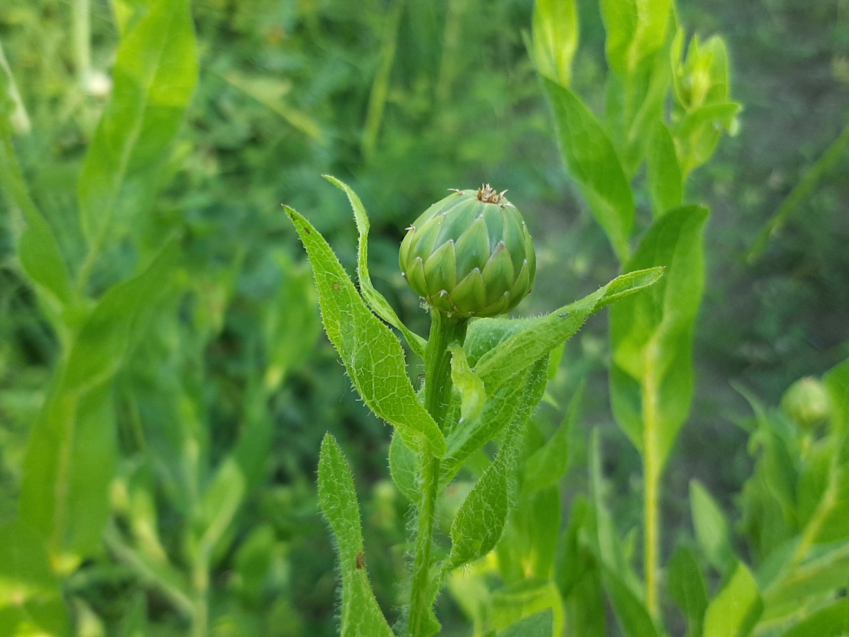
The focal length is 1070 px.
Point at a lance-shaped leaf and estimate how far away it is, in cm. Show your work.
Position in the image: (84, 424)
Endpoints: (54, 567), (168, 244)
Apparent size = √((168 − 54)² + (567 − 244)²) = 343 px
Physical size ≈ 7.7 cm
Distance from the camera = focal length × physical size / apparent size = 1070 × 7.7 / 343 = 24.0 cm
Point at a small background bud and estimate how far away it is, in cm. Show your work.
Position in the image: (806, 403)
Endpoints: (796, 381), (818, 425)
Apparent size = √((818 − 796)² + (425 − 381)²) = 49 px
Physical size ≈ 1.4 cm
Distance from the camera = focal length × physical size / apparent size = 1070 × 1.4 / 49 = 30.6 cm
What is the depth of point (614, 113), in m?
0.219
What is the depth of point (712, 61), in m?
0.221
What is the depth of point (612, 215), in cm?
21.1
